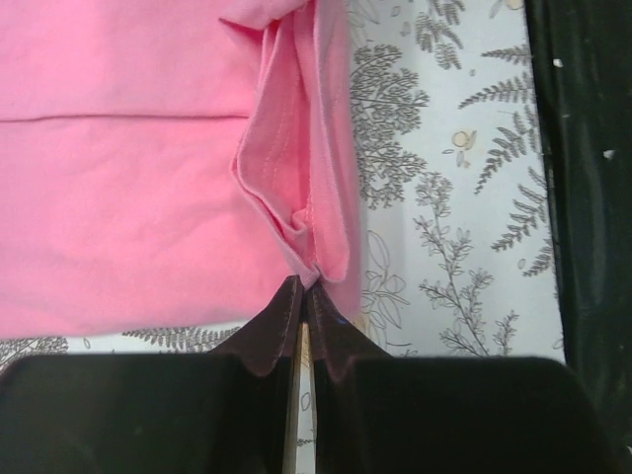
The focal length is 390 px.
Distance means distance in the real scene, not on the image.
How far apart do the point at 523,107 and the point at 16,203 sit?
0.259 m

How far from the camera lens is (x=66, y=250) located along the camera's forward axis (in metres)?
0.193

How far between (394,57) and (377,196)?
70 millimetres

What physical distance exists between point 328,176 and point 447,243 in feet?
0.247

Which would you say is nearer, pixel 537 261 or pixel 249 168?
pixel 249 168

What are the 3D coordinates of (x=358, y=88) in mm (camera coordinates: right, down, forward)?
(25, -76, 193)

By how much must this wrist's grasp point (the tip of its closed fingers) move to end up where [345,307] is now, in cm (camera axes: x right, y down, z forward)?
(1.8, 1.2, 2.7)

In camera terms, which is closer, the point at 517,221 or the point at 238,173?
the point at 238,173

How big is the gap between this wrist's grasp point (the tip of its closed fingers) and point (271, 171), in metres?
0.050

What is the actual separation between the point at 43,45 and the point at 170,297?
144 mm

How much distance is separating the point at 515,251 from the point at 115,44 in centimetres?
22.5

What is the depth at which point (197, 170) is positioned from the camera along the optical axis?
0.624ft

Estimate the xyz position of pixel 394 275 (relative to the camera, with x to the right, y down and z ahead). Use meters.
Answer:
(0.043, 0.017, 0.192)

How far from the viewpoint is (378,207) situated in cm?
19.2

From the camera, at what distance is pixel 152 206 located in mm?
192

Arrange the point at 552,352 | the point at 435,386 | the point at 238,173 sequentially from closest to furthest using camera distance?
1. the point at 435,386
2. the point at 238,173
3. the point at 552,352

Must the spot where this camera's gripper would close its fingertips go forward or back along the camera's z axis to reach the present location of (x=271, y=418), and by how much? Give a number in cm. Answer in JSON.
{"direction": "back", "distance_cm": 9.6}

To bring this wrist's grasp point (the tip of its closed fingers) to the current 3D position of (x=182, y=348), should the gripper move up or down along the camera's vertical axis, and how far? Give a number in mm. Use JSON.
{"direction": "down", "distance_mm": 37}

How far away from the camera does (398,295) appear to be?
0.191m

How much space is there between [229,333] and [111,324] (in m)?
0.060

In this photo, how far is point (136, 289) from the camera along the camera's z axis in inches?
7.55

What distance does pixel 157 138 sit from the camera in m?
0.190

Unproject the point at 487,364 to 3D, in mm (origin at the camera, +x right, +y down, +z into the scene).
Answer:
(15, 11, 33)

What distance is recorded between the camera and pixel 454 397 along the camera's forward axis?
31 mm

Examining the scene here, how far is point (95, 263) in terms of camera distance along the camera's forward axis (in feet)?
0.630

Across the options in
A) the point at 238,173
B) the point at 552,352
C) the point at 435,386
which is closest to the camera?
the point at 435,386
